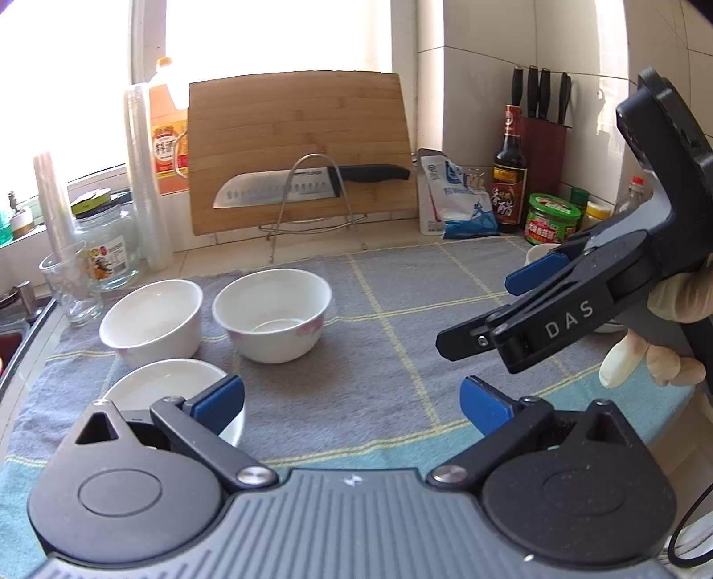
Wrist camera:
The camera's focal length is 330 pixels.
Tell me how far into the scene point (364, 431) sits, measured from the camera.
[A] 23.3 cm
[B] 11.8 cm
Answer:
A
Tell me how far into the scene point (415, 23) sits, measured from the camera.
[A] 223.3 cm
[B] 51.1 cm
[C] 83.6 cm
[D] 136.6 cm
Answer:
B
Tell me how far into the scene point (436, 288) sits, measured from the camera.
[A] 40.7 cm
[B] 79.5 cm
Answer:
A
